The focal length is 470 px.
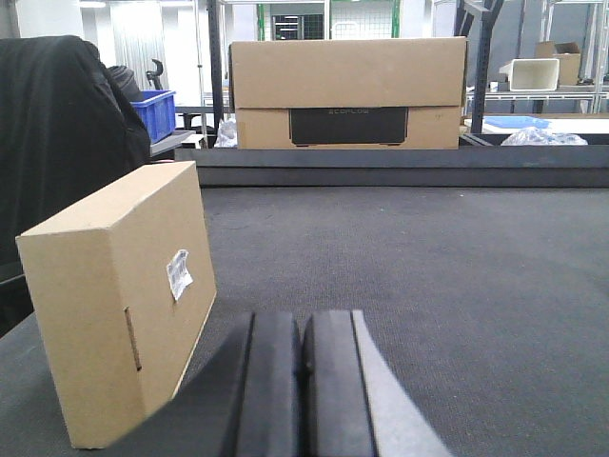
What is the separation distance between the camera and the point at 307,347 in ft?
0.30

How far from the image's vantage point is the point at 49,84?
1015 mm

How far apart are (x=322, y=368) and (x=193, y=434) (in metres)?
0.03

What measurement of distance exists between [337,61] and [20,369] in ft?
2.44

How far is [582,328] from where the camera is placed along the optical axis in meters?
0.45

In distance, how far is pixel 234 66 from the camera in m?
0.94

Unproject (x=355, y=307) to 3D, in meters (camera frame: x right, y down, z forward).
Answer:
(0.069, 0.108, 0.496)

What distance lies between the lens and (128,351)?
29.1cm

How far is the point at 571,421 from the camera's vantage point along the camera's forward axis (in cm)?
33.4

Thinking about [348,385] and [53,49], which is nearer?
[348,385]

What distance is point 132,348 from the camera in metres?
0.29

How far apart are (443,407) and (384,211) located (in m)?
0.48

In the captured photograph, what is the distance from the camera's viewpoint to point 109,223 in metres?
0.28

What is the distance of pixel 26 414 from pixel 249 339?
34.4cm

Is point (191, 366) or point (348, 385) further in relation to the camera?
point (191, 366)

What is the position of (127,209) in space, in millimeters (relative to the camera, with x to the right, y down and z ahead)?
(-105, 3, 303)

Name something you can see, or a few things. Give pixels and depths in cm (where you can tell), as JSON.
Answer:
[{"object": "package", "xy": [118, 314], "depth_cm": 28.4}, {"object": "larger tan box", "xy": [346, 71], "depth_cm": 93.2}, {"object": "pale tub", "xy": [527, 73]}, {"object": "raised dark ledge", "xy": [380, 166], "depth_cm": 95.5}, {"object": "small white barcode sticker", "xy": [177, 274], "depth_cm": 38.3}, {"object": "blue bin", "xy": [151, 109], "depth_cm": 164.5}]

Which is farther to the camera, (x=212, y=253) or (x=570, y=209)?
(x=570, y=209)
